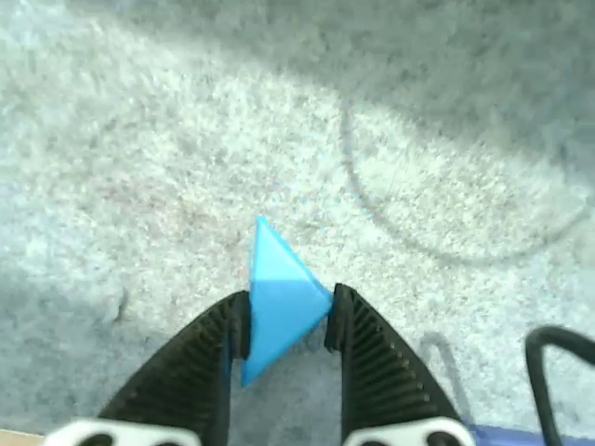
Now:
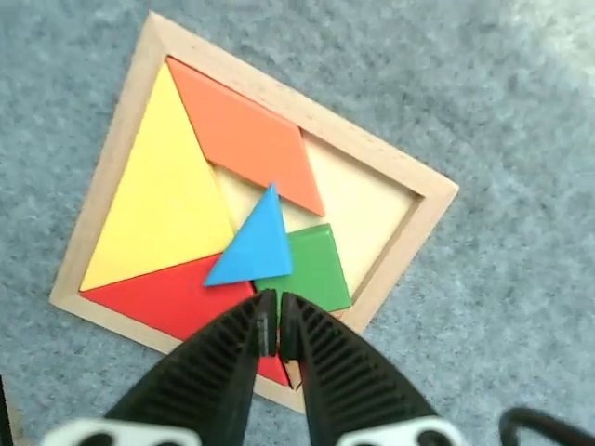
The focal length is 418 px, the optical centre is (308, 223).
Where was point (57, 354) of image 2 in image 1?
out of view
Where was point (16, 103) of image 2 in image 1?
out of view
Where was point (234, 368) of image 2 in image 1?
on the gripper
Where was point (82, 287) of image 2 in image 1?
out of view
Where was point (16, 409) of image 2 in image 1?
out of view
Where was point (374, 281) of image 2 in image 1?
out of view
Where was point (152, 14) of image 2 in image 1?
out of view
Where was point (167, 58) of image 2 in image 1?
out of view
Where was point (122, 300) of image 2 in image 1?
out of view
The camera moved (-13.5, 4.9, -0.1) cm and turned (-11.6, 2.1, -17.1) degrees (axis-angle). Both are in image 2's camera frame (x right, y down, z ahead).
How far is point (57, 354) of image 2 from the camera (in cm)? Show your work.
Same point in image 1: out of view, so can't triangulate
Depth ≈ 19.2 cm
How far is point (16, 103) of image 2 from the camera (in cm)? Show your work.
Same point in image 1: out of view, so can't triangulate
Depth ≈ 15.4 cm
